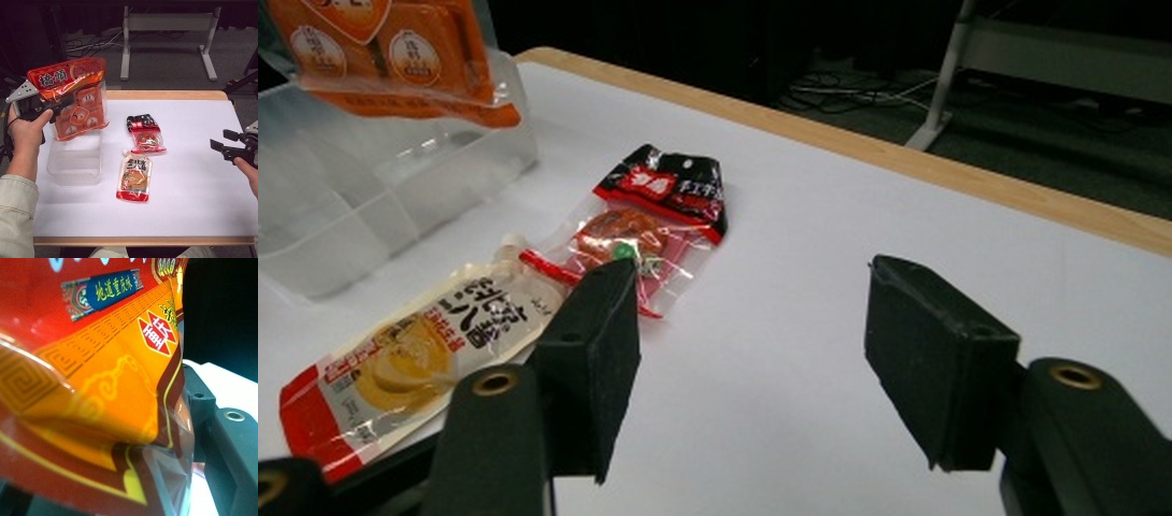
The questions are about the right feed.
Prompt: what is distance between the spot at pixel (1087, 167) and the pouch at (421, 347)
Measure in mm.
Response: 1934 millimetres

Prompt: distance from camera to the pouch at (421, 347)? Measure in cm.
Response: 27.4 centimetres

